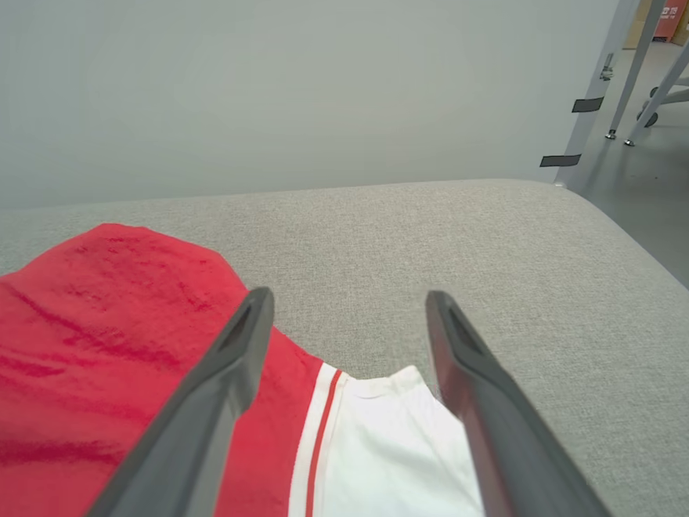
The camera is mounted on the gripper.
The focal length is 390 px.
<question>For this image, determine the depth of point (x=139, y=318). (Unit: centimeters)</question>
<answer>24.8 centimeters.</answer>
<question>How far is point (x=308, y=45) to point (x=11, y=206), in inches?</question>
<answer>23.8 inches.</answer>
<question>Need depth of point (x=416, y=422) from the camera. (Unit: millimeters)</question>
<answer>221 millimeters.</answer>
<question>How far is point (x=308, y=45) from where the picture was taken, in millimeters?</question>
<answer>528 millimeters.</answer>
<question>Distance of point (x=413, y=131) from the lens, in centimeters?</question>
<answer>61.5 centimeters.</answer>
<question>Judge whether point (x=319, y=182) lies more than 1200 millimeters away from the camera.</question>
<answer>No.</answer>
